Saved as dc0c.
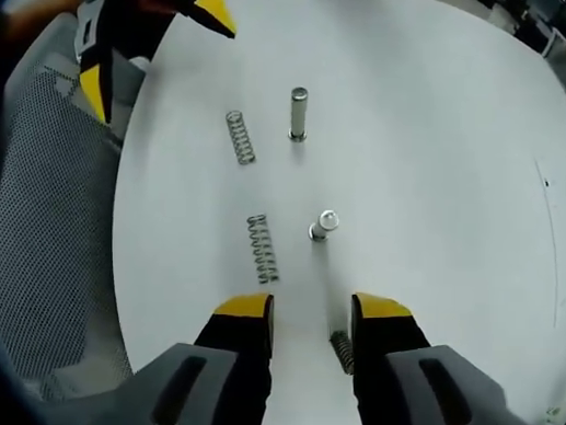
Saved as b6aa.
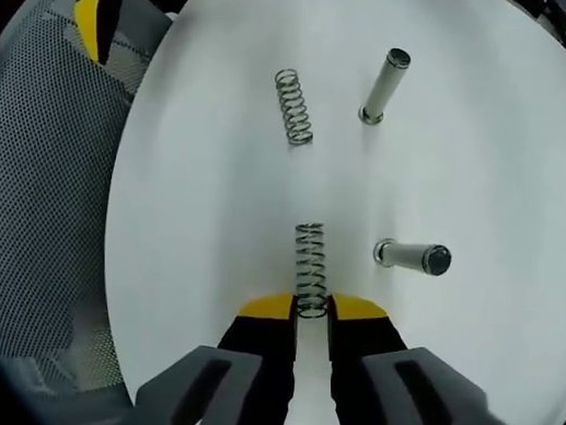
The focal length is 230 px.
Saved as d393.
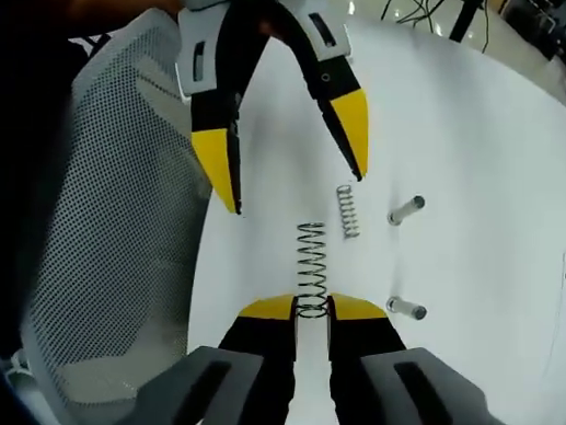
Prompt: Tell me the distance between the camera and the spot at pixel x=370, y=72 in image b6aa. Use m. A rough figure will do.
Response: 0.14 m

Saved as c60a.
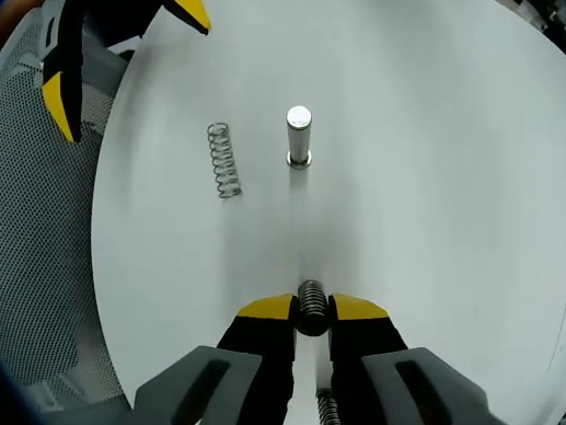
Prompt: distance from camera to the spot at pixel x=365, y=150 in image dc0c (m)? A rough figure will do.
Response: 0.20 m

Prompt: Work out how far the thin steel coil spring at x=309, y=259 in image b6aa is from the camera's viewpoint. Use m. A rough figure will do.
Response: 0.13 m

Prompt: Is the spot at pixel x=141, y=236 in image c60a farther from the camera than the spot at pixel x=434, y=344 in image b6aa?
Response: yes

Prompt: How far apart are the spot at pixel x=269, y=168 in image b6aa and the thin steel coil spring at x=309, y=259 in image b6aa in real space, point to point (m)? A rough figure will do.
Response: 0.06 m

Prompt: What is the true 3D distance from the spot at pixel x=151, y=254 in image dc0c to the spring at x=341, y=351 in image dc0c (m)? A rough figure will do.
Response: 0.18 m

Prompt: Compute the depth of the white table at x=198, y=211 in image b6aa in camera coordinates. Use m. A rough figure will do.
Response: 0.14 m

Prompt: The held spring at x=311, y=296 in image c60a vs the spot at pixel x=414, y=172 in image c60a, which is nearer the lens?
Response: the held spring at x=311, y=296 in image c60a

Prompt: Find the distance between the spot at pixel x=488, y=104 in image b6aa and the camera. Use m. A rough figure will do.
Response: 0.13 m

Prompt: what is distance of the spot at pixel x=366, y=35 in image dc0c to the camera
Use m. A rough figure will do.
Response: 0.24 m

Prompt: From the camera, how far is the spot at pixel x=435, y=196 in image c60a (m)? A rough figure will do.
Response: 0.14 m

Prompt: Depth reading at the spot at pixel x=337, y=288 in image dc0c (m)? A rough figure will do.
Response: 0.17 m

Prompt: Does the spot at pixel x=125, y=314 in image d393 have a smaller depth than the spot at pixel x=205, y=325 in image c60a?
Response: no

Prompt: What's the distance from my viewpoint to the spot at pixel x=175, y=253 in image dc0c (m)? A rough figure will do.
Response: 0.18 m

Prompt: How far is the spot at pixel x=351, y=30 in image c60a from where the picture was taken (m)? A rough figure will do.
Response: 0.17 m

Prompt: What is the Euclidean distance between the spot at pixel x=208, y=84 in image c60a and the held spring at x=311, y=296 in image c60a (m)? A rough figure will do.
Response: 0.18 m

